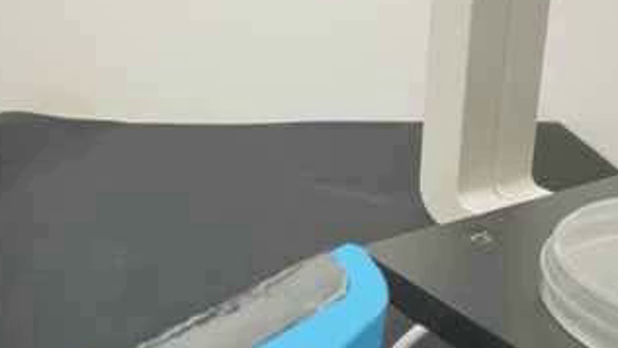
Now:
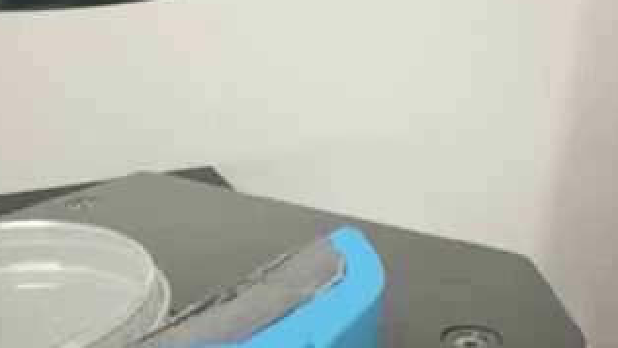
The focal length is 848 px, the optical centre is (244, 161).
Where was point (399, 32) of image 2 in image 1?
out of view
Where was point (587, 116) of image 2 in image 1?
out of view
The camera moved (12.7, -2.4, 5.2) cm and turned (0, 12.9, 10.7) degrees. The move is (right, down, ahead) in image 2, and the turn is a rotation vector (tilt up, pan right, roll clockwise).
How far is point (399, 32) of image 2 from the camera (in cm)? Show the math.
In image 1: out of view, so can't triangulate
Depth by eye: about 37.3 cm
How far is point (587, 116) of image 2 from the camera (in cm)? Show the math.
In image 1: out of view, so can't triangulate
Depth by eye: about 30.8 cm
